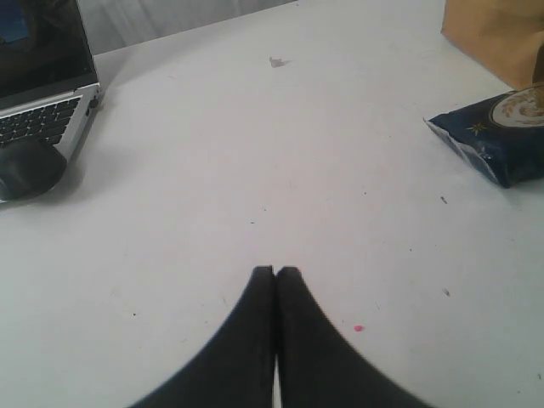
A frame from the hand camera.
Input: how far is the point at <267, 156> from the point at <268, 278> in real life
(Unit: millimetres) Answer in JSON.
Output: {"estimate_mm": 297}
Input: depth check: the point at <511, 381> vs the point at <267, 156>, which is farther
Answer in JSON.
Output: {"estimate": "point at <267, 156>"}
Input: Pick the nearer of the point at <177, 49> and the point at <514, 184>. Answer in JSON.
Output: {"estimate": "point at <514, 184>"}
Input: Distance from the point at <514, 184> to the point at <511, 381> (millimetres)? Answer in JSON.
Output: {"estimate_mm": 146}
